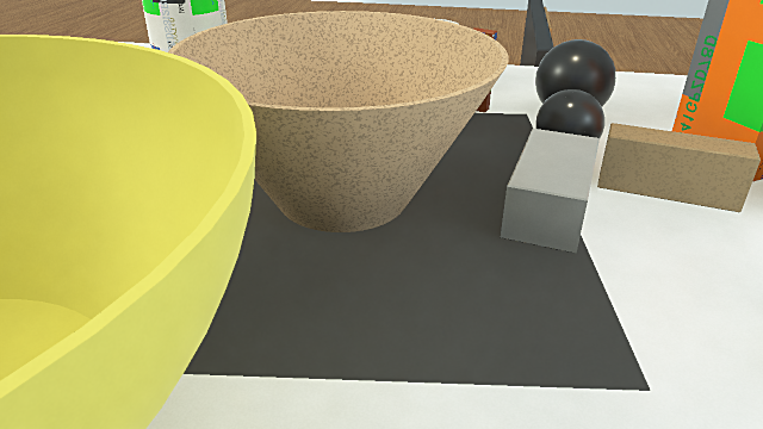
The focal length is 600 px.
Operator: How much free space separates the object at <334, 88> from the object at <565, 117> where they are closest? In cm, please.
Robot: Around 7 cm
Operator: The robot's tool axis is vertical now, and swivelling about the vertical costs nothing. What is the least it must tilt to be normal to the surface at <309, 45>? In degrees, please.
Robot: Around 62°
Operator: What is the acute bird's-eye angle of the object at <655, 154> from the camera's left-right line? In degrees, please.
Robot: Around 22°
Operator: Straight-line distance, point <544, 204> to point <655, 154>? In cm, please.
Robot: Around 9 cm
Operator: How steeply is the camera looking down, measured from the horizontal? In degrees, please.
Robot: Around 31°
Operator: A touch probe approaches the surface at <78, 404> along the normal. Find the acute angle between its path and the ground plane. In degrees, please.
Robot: Around 9°
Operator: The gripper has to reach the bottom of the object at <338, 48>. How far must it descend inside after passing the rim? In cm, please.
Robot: Around 8 cm
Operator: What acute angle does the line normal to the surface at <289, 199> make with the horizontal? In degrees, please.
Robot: Around 29°
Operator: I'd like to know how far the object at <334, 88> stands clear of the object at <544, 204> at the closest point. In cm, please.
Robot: Around 3 cm
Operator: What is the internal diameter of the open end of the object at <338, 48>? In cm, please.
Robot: Around 16 cm
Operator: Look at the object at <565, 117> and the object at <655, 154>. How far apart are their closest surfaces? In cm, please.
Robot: Around 1 cm
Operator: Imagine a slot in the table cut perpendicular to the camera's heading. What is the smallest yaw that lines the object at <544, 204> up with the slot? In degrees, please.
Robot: Around 69°
